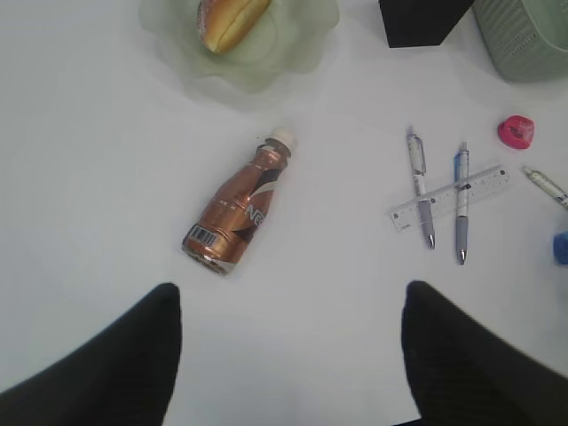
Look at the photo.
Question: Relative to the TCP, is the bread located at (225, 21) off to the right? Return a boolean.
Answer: False

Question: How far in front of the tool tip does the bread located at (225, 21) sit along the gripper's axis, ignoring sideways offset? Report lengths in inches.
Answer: 16.1 in.

